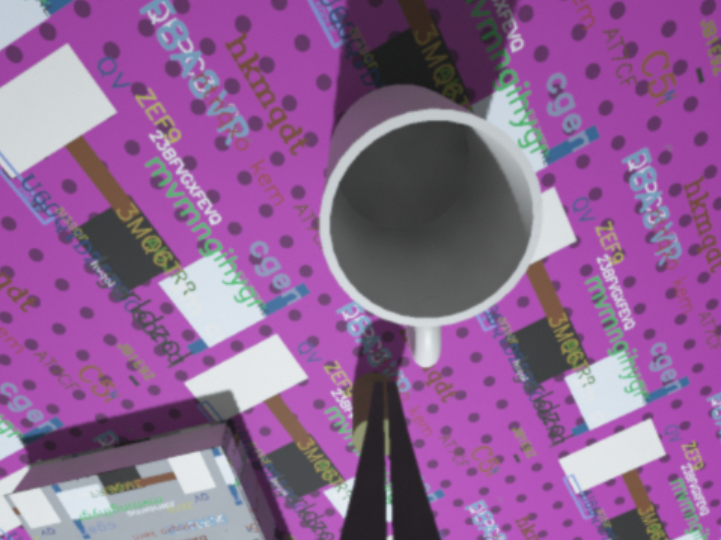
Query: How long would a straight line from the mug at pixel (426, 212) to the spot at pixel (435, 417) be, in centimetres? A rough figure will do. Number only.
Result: 12
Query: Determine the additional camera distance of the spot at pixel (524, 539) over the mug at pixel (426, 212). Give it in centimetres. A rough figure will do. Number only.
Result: 9
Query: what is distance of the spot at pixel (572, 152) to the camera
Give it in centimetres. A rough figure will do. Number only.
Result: 28
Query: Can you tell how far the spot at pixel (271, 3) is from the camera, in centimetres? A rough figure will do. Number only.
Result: 25
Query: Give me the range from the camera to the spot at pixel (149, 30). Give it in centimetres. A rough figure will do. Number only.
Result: 25
